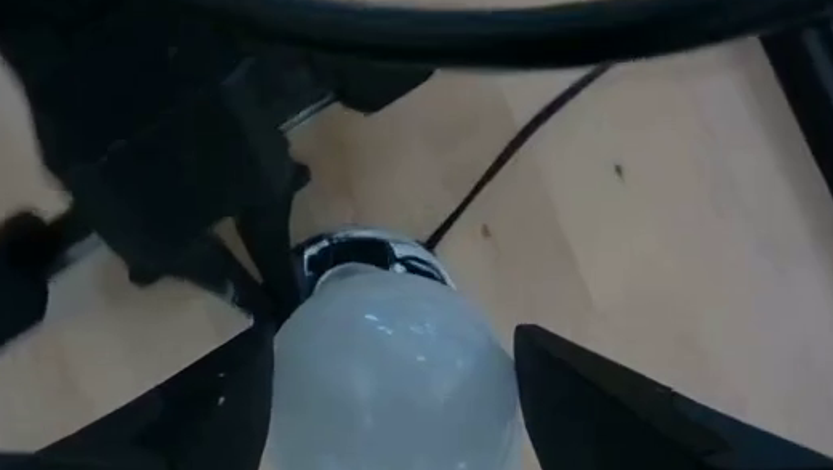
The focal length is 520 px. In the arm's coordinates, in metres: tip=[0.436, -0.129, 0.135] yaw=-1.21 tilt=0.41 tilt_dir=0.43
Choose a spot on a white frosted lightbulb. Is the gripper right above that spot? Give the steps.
White frosted lightbulb: pixel (394, 401)
Going straight down, the gripper lands at: (393, 335)
Gap right in the picture: about 0.000 m
Gap up in the picture: about -0.014 m
Picture right, in the arm's axes = (cos(yaw), sin(yaw)) = (cos(-1.21), sin(-1.21)) = (0.353, -0.936)
Picture up, in the arm's axes = (-sin(yaw), cos(yaw)) = (0.936, 0.353)
Move = gap right * picture right + gap up * picture up = 0.000 * (0.353, -0.936) + (-0.014) * (0.936, 0.353) = (-0.013, -0.005) m
Target = tip + move = (0.436, -0.129) + (-0.013, -0.005) = (0.423, -0.134) m
Distance to move = sqrt((-0.013)^2 + (-0.005)^2) = 0.014 m
Lined up (within 0.02 m)? 0.014 < 0.02, so yes
